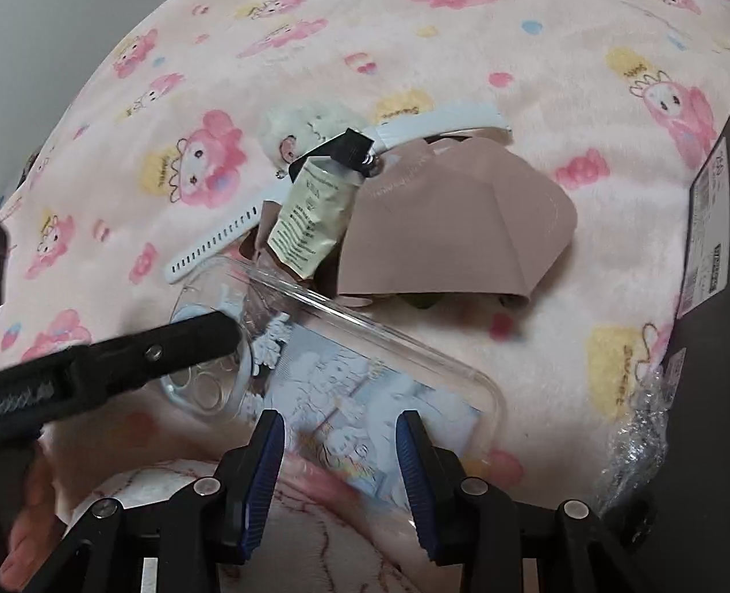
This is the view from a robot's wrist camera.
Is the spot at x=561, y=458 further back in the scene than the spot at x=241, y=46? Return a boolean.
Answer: false
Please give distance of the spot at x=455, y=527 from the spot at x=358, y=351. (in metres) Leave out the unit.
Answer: 0.085
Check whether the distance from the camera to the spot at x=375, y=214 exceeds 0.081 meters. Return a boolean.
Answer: true
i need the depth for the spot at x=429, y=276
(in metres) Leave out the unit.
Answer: 0.117
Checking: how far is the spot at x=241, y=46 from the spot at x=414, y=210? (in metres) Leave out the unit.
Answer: 0.328
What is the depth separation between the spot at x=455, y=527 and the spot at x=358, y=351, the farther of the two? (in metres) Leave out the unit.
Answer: 0.076
